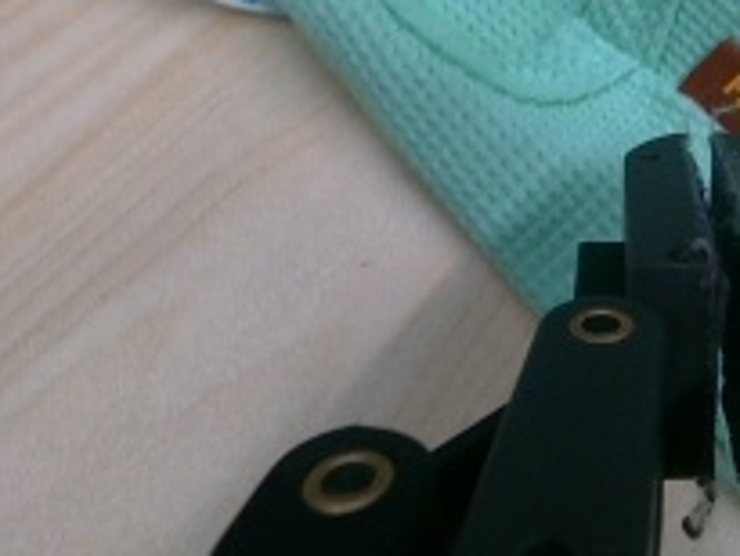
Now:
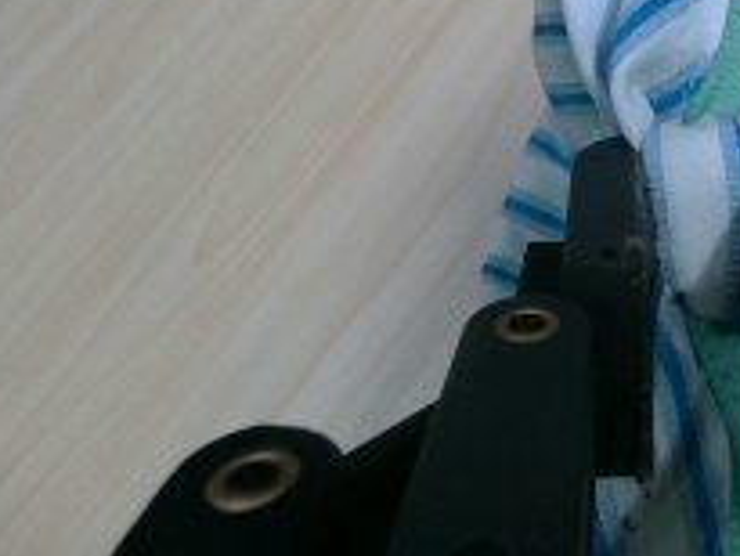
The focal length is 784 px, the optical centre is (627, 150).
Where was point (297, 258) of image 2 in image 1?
out of view
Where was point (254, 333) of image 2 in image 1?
out of view
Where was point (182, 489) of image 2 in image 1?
on the gripper
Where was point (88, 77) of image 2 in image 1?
out of view
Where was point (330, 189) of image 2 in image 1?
out of view
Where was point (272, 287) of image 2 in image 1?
out of view
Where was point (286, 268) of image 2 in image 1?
out of view
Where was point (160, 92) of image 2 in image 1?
out of view
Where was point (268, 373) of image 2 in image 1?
out of view
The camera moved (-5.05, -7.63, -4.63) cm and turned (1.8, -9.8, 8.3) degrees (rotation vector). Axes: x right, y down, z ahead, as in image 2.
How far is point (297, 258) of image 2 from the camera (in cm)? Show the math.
In image 1: out of view, so can't triangulate
Depth by eye ≈ 22.0 cm
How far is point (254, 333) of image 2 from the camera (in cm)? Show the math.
In image 1: out of view, so can't triangulate
Depth by eye ≈ 21.2 cm
